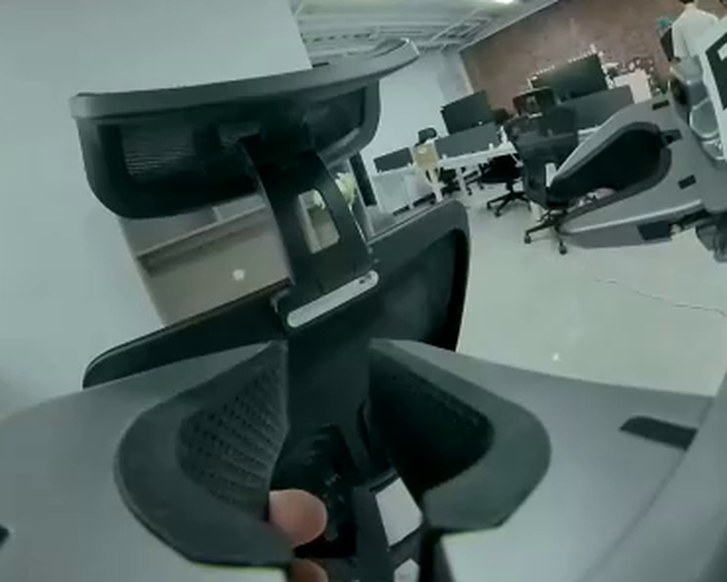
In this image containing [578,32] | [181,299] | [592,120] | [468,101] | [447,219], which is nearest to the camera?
[447,219]

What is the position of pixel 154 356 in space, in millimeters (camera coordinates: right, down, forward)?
(-170, 64, 220)

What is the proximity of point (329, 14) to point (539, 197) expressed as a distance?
292.0 cm

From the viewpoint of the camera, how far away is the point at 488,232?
9.090 ft

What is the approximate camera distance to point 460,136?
2.831 metres

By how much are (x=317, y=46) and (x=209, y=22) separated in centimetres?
320.3

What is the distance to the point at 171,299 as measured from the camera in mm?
978

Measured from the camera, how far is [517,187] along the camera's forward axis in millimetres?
3294

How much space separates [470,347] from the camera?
5.226 feet

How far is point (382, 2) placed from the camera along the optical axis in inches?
95.31

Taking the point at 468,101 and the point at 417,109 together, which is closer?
the point at 468,101

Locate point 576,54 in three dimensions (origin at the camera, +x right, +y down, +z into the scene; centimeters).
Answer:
(362.9, -346.9, 326.3)

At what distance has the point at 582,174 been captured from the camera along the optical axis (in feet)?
0.654

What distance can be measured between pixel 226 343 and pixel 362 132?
276 millimetres

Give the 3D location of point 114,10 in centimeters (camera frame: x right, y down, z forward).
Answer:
(-98.4, -103.0, 57.0)

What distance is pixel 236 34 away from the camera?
2.832 ft

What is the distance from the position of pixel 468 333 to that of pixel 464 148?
217.1 centimetres

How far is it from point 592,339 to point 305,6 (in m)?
3.650

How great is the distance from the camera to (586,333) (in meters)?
1.369

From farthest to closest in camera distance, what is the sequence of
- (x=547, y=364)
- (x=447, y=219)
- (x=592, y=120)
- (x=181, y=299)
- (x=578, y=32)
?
(x=578, y=32)
(x=592, y=120)
(x=547, y=364)
(x=181, y=299)
(x=447, y=219)

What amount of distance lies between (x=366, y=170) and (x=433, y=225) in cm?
426.8

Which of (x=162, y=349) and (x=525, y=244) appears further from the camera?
(x=525, y=244)

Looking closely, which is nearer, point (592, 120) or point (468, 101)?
point (592, 120)
